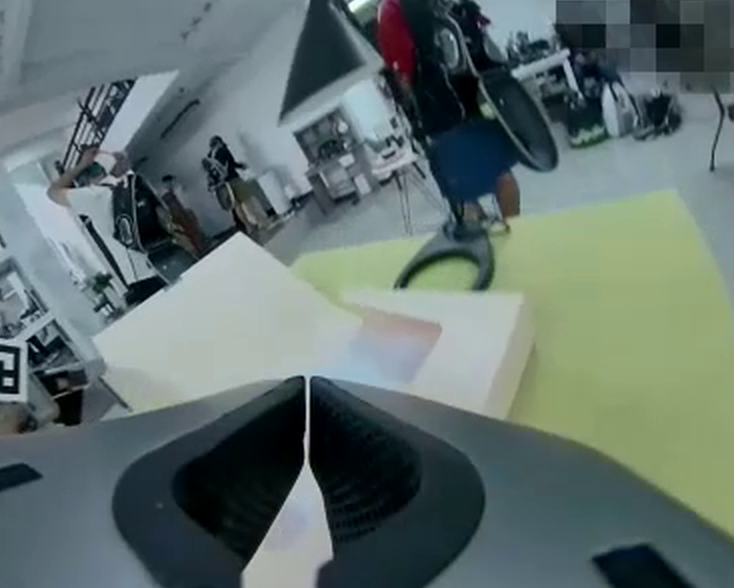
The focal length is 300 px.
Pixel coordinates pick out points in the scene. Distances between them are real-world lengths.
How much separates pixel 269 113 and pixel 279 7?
145.2 centimetres

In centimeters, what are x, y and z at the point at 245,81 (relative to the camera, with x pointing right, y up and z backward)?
(-165.3, 297.5, -330.9)

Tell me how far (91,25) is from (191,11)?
1037 mm

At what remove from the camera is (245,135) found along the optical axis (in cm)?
383.0

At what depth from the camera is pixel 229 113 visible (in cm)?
363.6

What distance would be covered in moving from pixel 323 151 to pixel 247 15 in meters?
2.01

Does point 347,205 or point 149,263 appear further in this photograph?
point 347,205

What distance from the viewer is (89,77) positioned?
148.5cm

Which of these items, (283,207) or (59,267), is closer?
(59,267)

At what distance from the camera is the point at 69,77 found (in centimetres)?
132.7

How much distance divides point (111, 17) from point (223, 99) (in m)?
2.43

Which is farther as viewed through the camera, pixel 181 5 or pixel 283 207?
pixel 283 207

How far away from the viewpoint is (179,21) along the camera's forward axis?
1.79 meters

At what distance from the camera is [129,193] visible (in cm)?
123.5

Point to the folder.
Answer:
(273,311)

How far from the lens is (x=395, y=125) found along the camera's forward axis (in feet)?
12.70

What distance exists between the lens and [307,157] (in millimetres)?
3885

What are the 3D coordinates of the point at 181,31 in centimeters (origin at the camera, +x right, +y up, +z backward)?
(-185.0, 267.4, -196.6)
